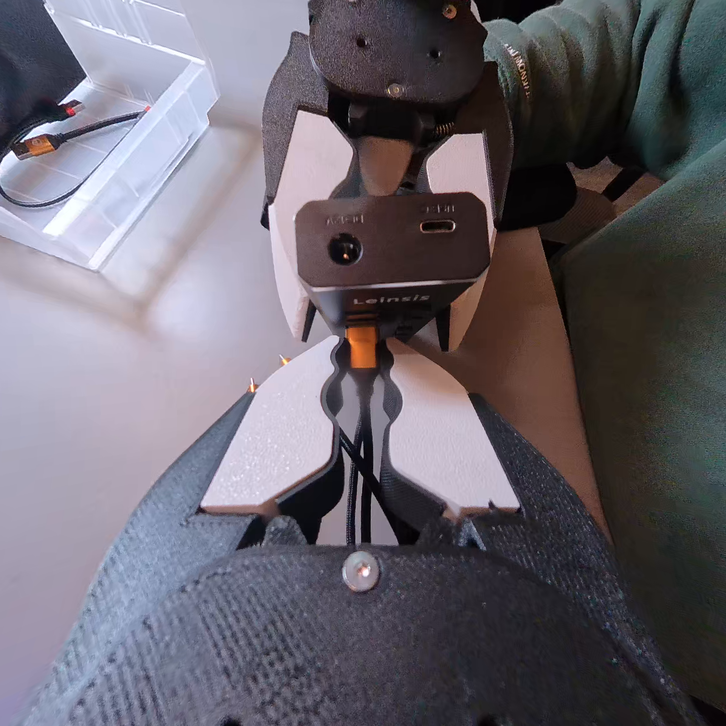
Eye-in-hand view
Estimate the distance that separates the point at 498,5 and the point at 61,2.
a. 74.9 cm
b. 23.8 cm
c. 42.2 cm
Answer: a.
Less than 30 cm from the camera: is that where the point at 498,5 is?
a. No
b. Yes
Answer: a.
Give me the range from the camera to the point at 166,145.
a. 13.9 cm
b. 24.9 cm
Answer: b.
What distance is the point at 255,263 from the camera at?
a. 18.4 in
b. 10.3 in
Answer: b.
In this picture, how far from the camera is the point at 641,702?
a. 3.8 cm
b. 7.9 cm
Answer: a.
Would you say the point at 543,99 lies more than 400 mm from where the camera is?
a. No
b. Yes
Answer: a.
